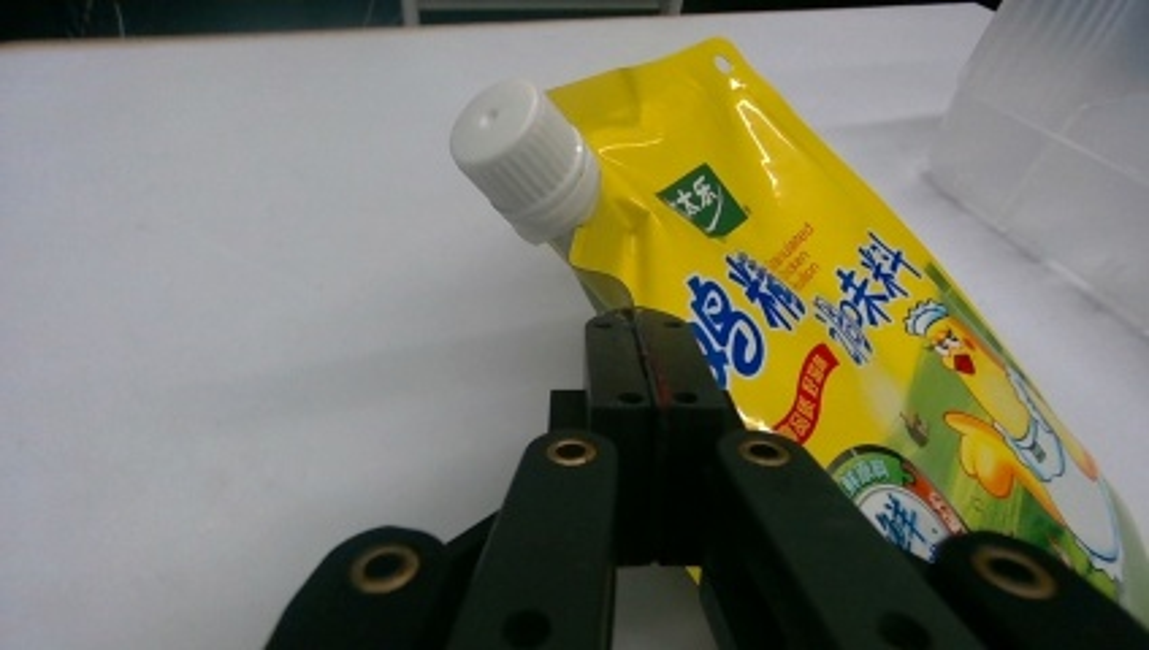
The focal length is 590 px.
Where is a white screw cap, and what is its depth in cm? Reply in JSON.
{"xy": [524, 153], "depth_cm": 10.8}
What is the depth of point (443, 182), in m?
0.270
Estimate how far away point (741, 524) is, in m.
0.065
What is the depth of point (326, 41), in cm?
35.9
